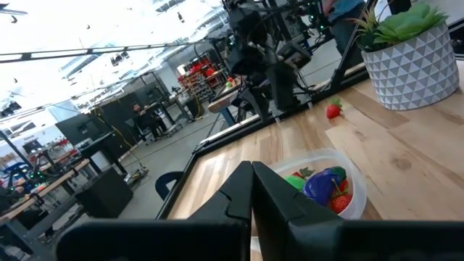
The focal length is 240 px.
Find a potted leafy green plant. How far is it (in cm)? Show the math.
Pixel: (403, 43)
Endpoints: (398, 14), (417, 107)
Size in the image = sqrt((417 - 398)**2 + (107 - 14)**2) = 95 px
Real size ~ 17.5 cm
Depth = focal length * real size / size in the image = 240 * 17.5 / 95 = 44.2 cm
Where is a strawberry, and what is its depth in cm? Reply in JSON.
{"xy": [334, 108], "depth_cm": 58.3}
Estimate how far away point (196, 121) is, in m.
5.651
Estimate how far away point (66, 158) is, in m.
4.037
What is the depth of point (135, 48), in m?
5.379
